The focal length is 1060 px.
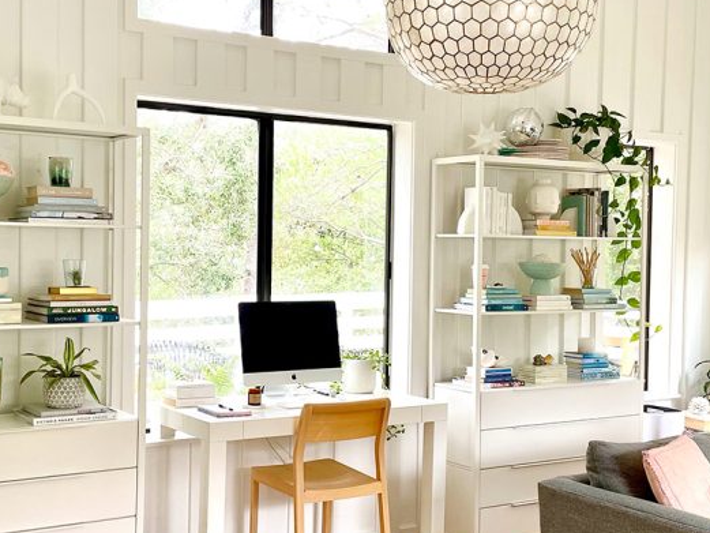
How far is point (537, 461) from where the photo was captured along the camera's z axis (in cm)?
493

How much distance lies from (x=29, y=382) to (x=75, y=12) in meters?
1.40

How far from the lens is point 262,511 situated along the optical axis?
4.50 m

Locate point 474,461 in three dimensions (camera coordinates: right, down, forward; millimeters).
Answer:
(526, 863, 4718)

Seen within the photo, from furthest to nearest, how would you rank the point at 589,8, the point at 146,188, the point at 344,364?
the point at 344,364 → the point at 146,188 → the point at 589,8

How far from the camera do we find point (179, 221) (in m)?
4.35

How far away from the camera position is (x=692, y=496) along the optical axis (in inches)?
133

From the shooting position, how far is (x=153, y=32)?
414 centimetres

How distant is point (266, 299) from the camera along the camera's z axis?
4.59 m

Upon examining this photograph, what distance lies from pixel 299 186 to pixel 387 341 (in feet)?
2.80

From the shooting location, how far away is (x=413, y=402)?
4467 mm

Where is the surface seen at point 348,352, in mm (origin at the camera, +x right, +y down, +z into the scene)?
(-35, 394, 4849)

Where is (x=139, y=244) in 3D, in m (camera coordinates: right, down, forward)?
(-0.83, -0.08, 4.04)

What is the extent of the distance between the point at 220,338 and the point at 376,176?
3.56 feet

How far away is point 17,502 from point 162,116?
168 cm

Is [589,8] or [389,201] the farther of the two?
[389,201]

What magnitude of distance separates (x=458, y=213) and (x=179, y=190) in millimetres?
1402

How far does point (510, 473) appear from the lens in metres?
4.83

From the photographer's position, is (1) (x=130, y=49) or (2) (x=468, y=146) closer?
(1) (x=130, y=49)

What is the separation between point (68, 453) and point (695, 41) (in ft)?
13.6

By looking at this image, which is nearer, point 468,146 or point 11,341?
point 11,341

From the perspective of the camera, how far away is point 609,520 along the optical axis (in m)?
3.34

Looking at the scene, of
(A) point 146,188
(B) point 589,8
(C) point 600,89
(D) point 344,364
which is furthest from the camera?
(C) point 600,89
